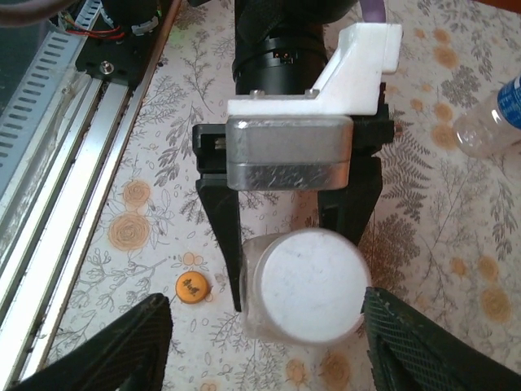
If something moved straight from the lens to each object at the same pace, which trip, to the orange cap at (193,287) or the white cap at (313,285), would be quicker?

The white cap

To slide the orange cap at (193,287) away from the white cap at (313,285), which way should I push it, right or left, from the camera's view?

Left

If a robot misplaced the orange cap at (193,287) onto the white cap at (313,285)'s location, which direction in the image fixes it, right or left?

Left

